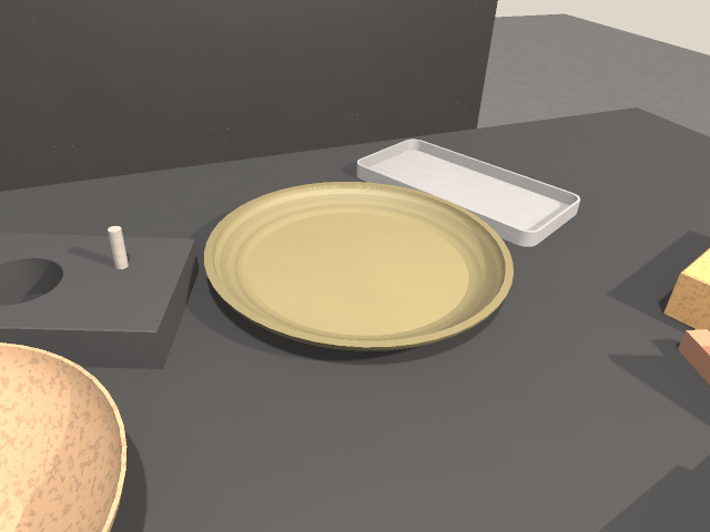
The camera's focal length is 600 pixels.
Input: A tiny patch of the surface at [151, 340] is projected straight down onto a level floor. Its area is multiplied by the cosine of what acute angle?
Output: 90°
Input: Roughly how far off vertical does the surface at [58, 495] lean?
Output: 57°
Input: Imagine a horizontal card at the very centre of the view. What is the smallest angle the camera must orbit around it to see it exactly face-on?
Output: 57°
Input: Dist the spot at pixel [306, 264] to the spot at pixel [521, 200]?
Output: 16 cm
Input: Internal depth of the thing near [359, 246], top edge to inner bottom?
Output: 1 cm
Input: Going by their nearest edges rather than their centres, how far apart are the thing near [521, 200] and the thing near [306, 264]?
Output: 1 cm
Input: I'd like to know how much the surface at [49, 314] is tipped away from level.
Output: 0°
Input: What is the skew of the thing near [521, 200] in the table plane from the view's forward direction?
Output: 50°
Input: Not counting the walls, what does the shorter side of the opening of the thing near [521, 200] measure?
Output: 7 cm
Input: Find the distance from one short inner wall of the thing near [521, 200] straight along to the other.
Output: 13 cm
